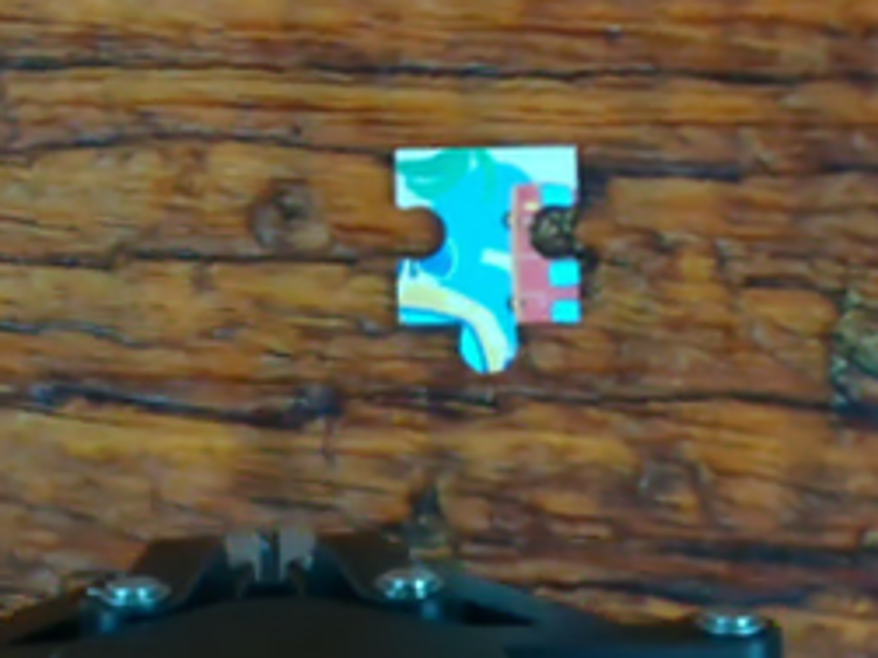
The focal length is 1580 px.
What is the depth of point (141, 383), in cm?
36.7
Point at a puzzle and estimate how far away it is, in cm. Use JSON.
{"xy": [484, 288], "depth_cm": 36.1}
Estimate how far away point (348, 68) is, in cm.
36.8
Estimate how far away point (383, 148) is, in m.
0.367
